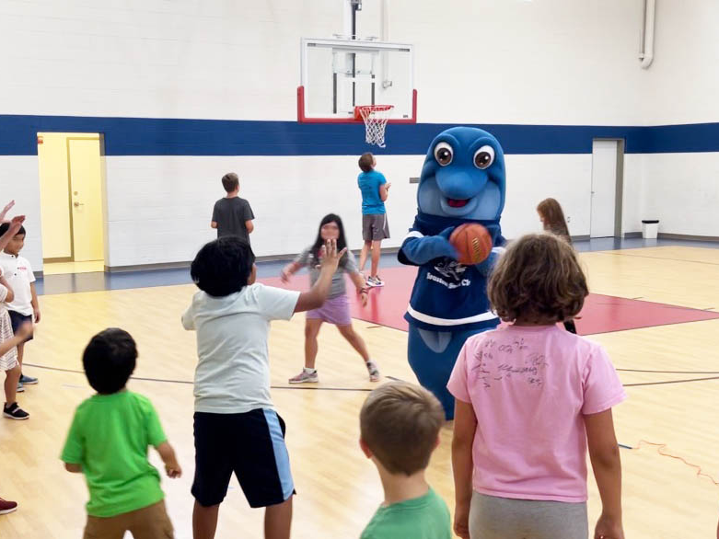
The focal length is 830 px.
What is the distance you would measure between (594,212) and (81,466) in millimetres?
17456

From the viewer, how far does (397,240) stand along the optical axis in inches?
645

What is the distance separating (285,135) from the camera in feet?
48.9

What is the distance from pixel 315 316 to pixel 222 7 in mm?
9088

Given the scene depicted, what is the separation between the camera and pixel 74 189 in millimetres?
15269

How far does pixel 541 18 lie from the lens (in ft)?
57.2

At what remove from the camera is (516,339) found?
2310 millimetres

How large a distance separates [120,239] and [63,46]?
314cm

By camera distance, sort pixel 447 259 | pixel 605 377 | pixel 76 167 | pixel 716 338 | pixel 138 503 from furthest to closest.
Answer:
pixel 76 167
pixel 716 338
pixel 447 259
pixel 138 503
pixel 605 377

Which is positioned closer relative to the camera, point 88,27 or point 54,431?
point 54,431

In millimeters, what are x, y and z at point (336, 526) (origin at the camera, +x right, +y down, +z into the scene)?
(-112, 1256, 4066)

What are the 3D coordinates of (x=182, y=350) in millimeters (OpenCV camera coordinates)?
(-1692, 780, 7966)

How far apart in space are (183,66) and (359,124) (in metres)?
3.58

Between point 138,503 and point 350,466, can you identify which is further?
point 350,466

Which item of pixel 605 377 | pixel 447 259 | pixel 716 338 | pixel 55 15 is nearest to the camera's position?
pixel 605 377

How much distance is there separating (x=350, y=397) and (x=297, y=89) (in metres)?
8.77

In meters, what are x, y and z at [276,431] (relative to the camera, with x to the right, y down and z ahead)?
(-0.31, 0.62, 3.16)

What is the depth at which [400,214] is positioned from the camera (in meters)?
16.2

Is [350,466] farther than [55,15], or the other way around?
[55,15]

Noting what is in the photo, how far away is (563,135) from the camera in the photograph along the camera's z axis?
18127mm

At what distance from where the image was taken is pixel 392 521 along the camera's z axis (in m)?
1.95

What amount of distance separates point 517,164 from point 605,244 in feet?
8.49

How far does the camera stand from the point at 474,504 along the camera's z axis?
238 centimetres
